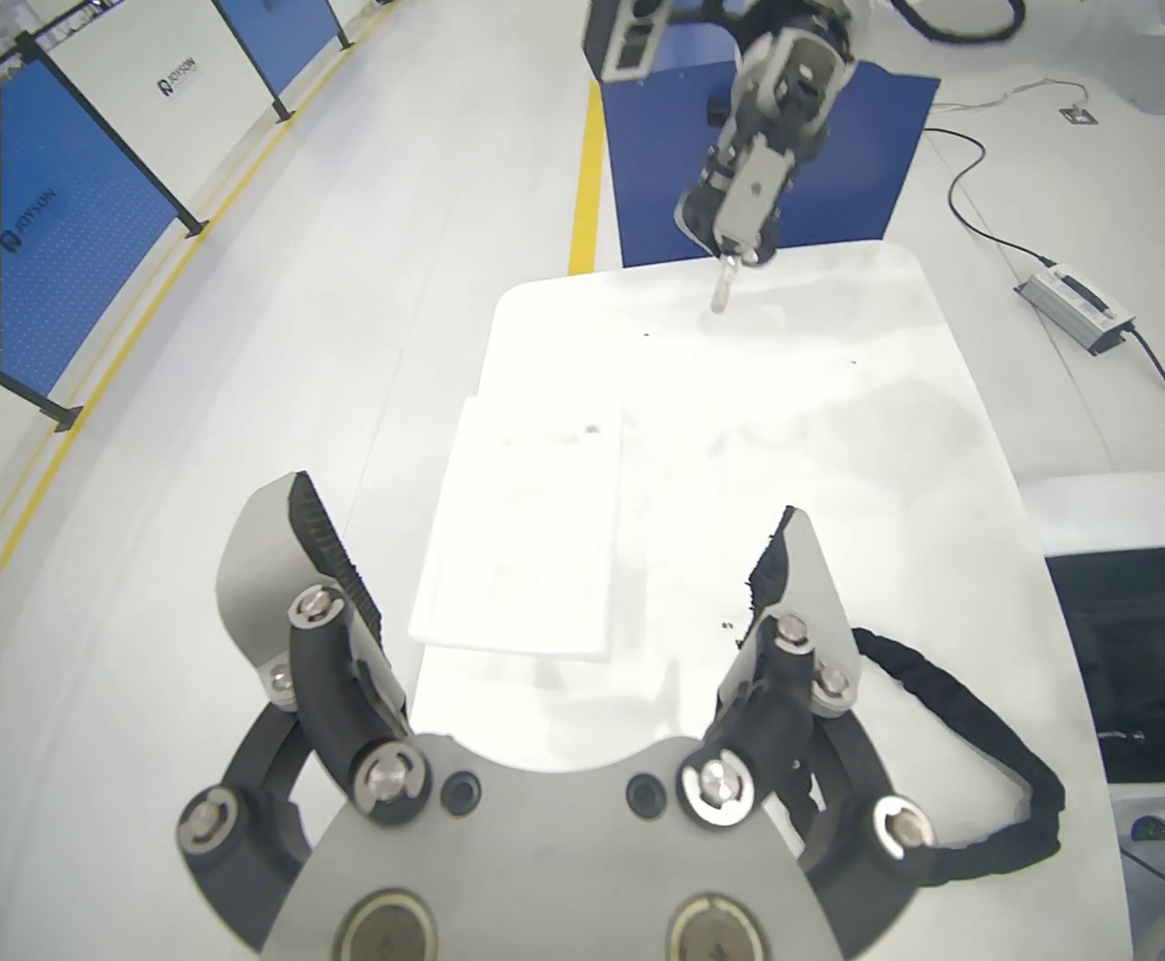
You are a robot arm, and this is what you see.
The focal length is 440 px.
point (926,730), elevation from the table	0.0in
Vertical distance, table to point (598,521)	1.5in
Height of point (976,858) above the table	0.7in
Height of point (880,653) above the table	0.9in
